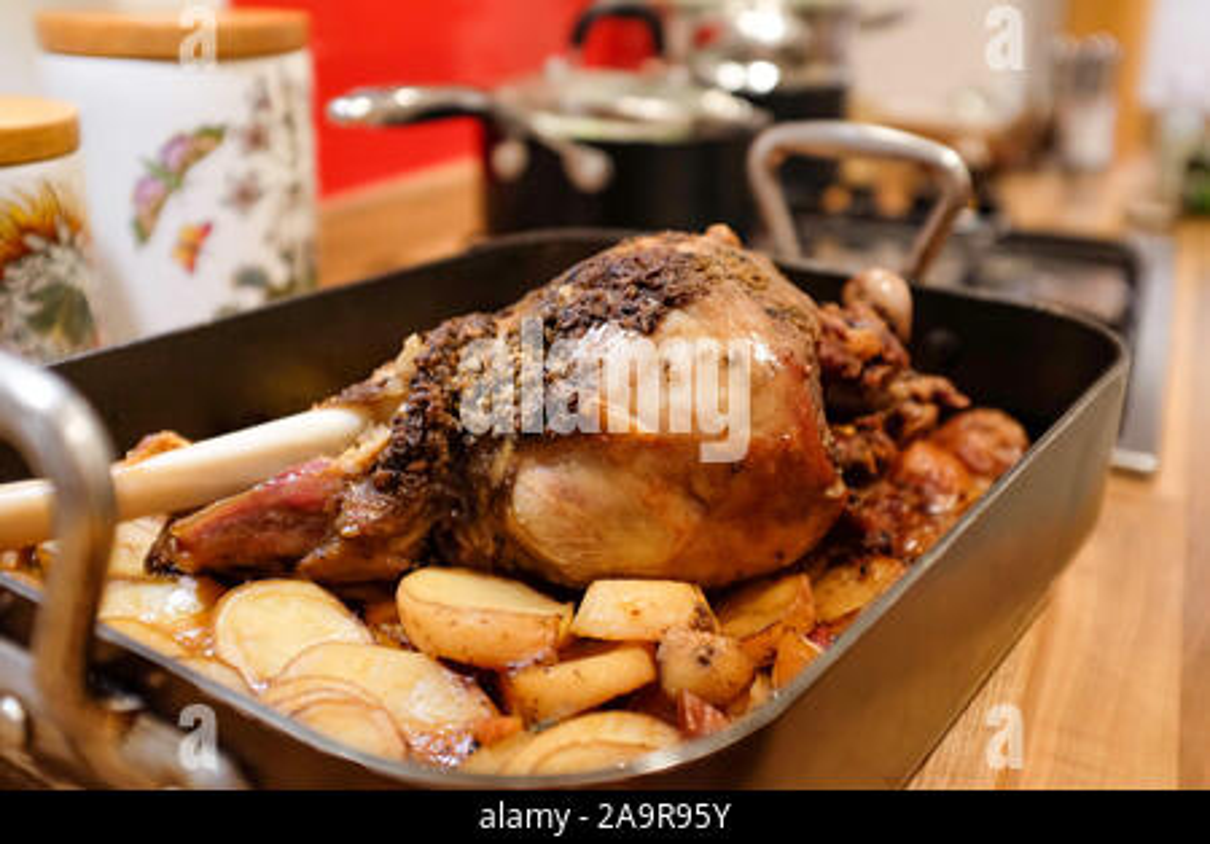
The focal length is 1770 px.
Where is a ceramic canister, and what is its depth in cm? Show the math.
Pixel: (192, 157)
Edges: (162, 14), (221, 315)
Size in the image = √((221 − 162)² + (315 − 14)²) = 307 px
True size ≈ 12.3 cm
Distance from the camera = focal length × true size ÷ size in the image = 1770 × 12.3 ÷ 307 = 70.9 cm
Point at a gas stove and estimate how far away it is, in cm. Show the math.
Pixel: (1039, 278)
Edges: (799, 213), (1165, 345)
Size in the image = √((1165 − 799)² + (345 − 213)²) = 389 px
True size ≈ 22.5 cm
Distance from the camera = focal length × true size ÷ size in the image = 1770 × 22.5 ÷ 389 = 102.4 cm
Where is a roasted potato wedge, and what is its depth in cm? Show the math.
Pixel: (401, 686)
Edges: (299, 654), (493, 716)
Size in the image = √((493 − 299)² + (716 − 654)²) = 204 px
True size ≈ 5.9 cm
Distance from the camera = focal length × true size ÷ size in the image = 1770 × 5.9 ÷ 204 = 51.2 cm
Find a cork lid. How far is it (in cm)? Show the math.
Pixel: (170, 33)
Edges: (38, 33), (307, 33)
Size in the image = 307 − 38 = 269 px
True size ≈ 10.4 cm
Distance from the camera = focal length × true size ÷ size in the image = 1770 × 10.4 ÷ 269 = 68.4 cm
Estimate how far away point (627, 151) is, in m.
0.888
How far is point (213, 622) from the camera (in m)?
0.539
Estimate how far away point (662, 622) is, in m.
0.519
